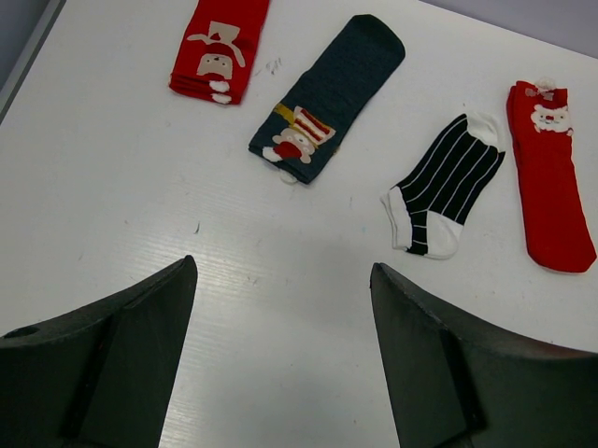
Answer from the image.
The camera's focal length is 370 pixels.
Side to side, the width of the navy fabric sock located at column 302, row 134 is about 7.9 cm.
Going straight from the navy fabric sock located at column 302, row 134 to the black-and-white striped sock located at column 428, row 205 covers 16.1 cm.
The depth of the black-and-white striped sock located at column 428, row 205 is 40.6 cm.
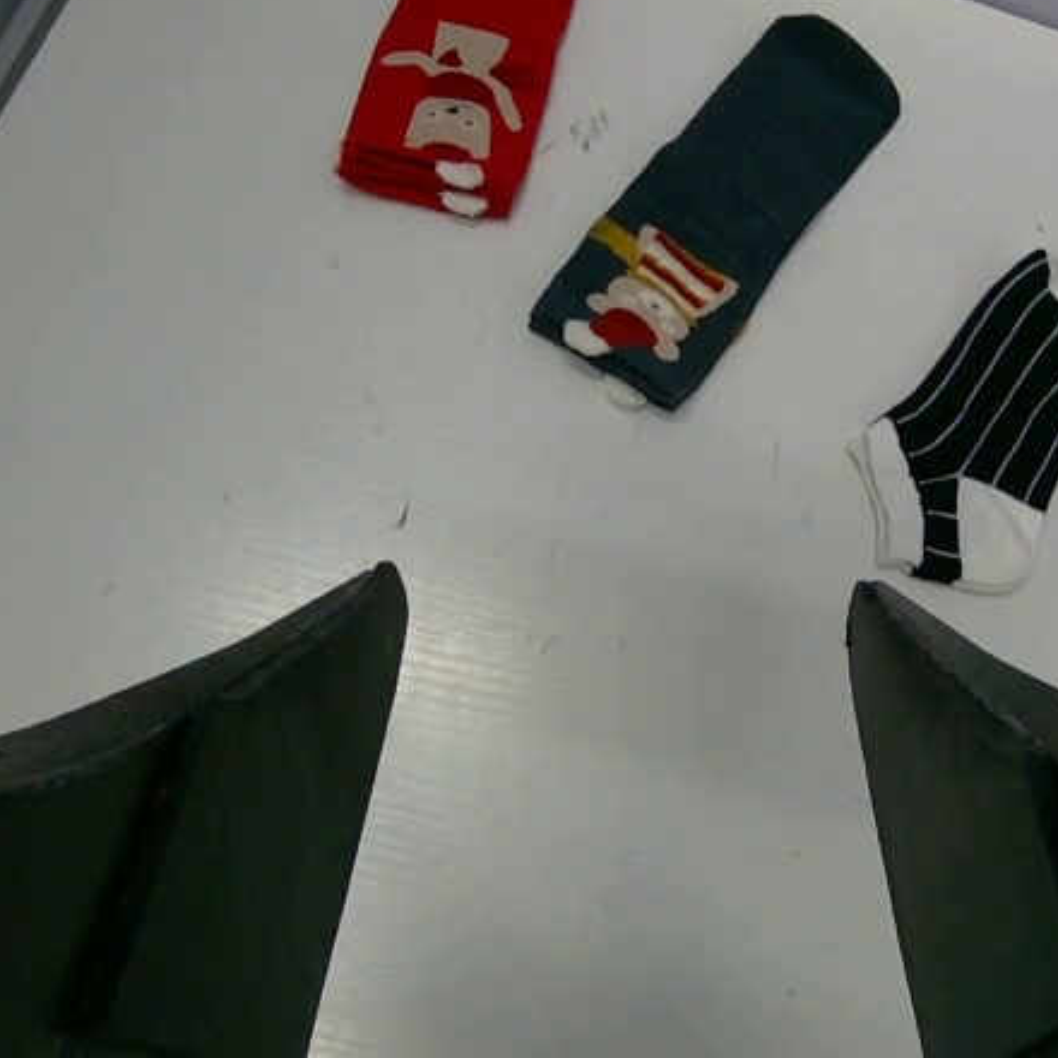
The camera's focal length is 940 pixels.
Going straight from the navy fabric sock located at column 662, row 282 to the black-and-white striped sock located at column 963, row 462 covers 16.2 cm.
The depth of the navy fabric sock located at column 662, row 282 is 43.4 cm.
